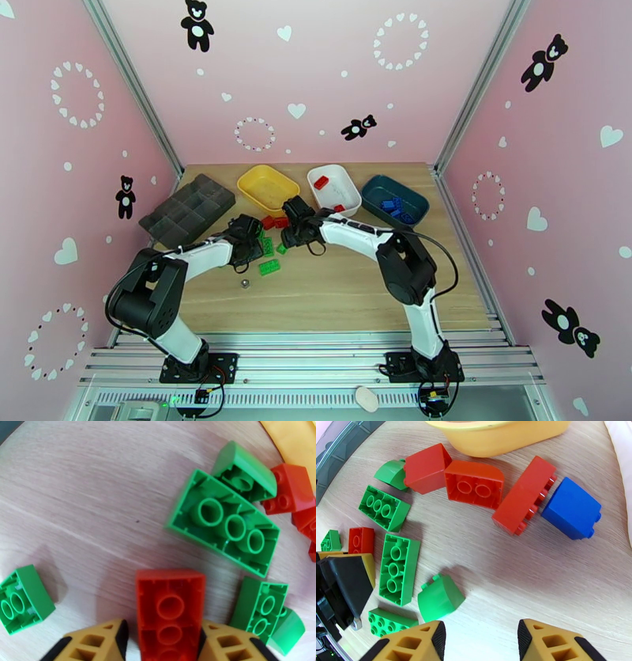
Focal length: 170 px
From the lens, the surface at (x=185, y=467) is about 3.7 in away.
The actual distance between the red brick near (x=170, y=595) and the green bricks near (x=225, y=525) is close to 1.6 in.
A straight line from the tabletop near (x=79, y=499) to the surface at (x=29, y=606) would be 2.8 in long.
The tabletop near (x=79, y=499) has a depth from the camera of 3.4 in.
